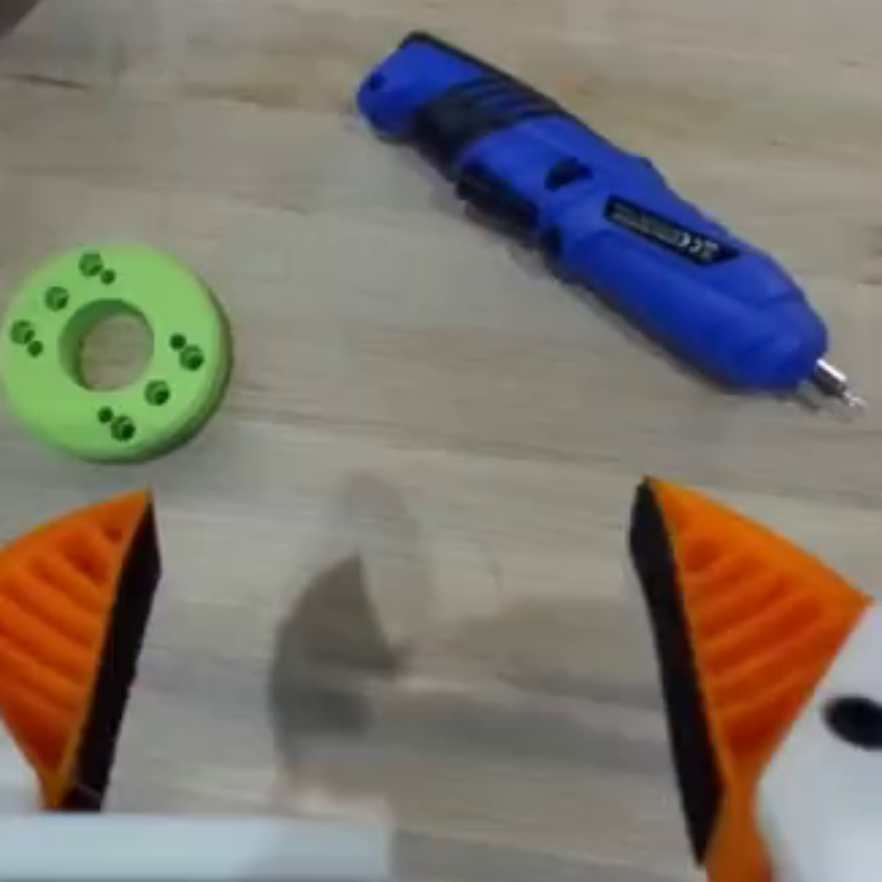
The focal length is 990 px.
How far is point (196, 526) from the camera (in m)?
0.40
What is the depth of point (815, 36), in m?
0.42
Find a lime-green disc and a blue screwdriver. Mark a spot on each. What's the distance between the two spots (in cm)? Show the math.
Lime-green disc: at (133, 420), depth ≈ 38.4 cm
Blue screwdriver: at (550, 182), depth ≈ 37.8 cm
Difference across the image ≈ 18.4 cm
Depth difference = 38.4 - 37.8 = 0.6 cm
Total distance = √(difference across the image² + depth difference²) = √(18.4² + 0.6²) = 18.4 cm
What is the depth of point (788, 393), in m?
0.40
